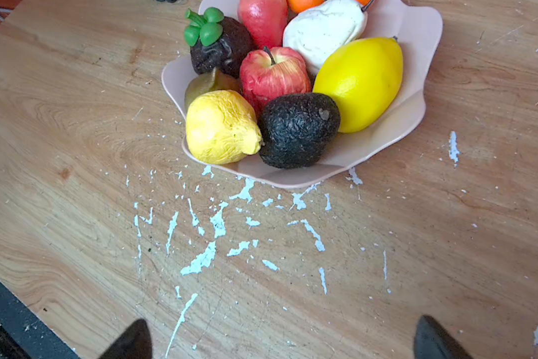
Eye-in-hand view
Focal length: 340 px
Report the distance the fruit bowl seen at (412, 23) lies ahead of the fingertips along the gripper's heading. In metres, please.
0.25 metres.
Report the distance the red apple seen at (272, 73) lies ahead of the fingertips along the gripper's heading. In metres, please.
0.22 metres.
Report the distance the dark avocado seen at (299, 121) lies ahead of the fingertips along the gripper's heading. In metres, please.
0.16 metres.
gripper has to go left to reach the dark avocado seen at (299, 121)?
No.
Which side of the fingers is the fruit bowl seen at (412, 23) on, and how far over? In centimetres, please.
Right 12 centimetres.
